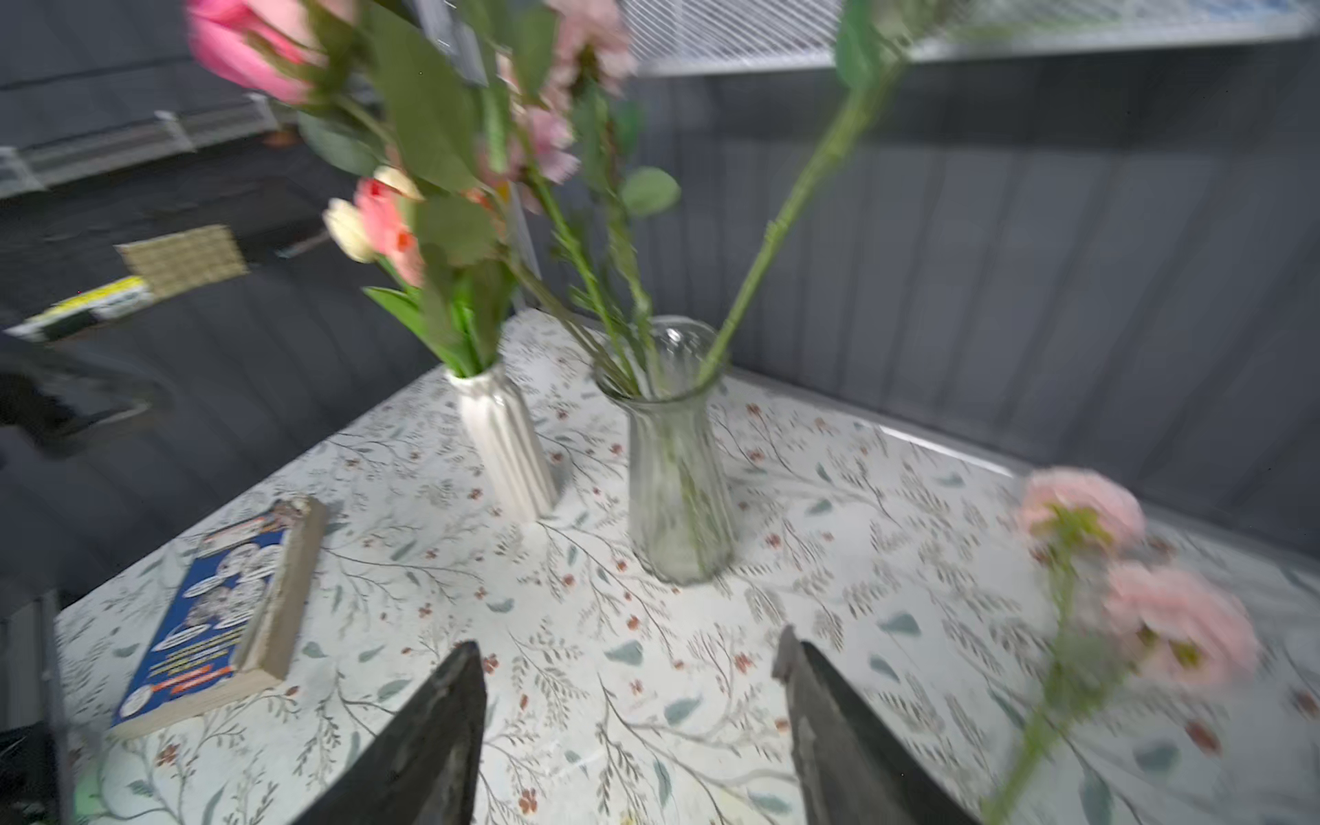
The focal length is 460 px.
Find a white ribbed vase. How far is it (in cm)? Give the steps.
Position in the image: (492, 408)
Opposite edges: (479, 452), (533, 430)
Apparent span = √((533 − 479)² + (452 − 430)²) = 58 px
True span ≈ 5.3 cm
Distance from the camera = focal length × true span / apparent span = 460 × 5.3 / 58 = 42.0 cm
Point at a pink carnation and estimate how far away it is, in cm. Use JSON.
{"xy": [1070, 488], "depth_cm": 38.2}
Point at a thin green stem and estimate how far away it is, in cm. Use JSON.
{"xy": [863, 101], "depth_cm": 21.5}
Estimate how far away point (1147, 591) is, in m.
0.325
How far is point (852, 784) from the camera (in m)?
0.068
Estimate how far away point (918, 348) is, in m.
0.488
